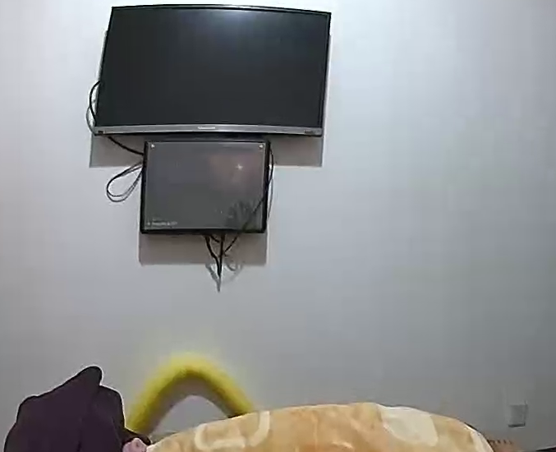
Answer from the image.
[request] What's the camera depth reading for the spot at column 85, row 63, in m? Format: JSON
[reply] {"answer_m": 1.58}
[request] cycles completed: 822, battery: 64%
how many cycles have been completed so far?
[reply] 822 cycles have been completed.
[request] Let me know the depth of the spot at column 300, row 97. Report lengths in m. Format: JSON
[reply] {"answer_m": 1.59}
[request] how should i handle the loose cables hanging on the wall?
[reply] don't tug on them, just gather them gently and clip or tie them out of the way.
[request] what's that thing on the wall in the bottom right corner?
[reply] it looks like a small pale wall plate, maybe a socket or switch.
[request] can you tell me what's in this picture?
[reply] a dark flat screen is mounted on a pale wall above a smaller dark panel with dangling cables, with a curved yellow thing, some dark fabric and a patterned orange and cream blanket along the bottom.
[request] Can you tell if the spot at column 456, row 2 is more than 0.8 meters away from the camera? Format: JSON
[reply] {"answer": true}
